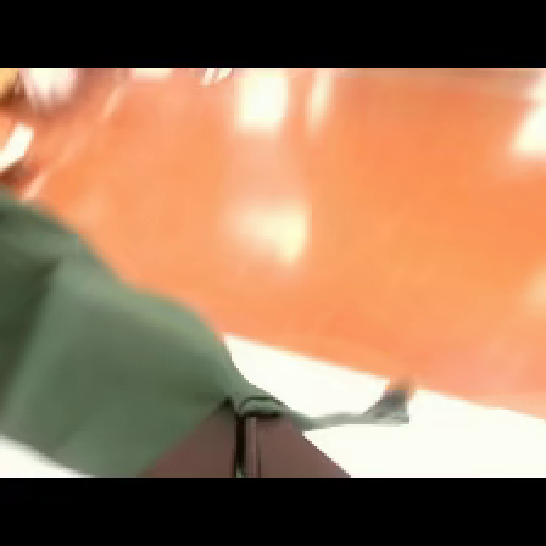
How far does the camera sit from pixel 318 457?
0.461ft
